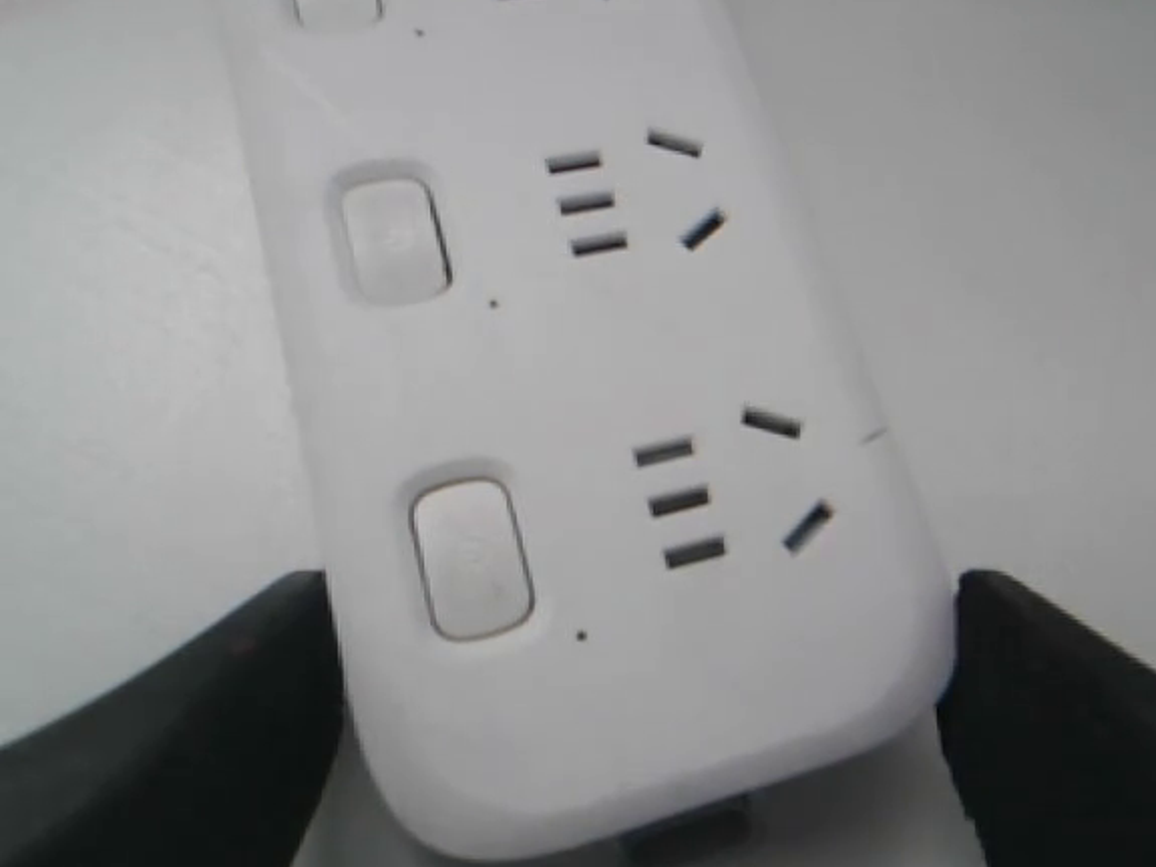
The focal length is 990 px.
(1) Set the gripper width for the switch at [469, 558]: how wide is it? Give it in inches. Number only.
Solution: 0.4
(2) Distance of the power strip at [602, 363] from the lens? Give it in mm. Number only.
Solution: 108
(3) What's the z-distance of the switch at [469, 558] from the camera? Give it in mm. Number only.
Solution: 99
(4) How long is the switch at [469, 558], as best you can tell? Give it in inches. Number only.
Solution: 0.6
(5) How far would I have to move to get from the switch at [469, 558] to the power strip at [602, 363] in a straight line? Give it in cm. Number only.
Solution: 2.5
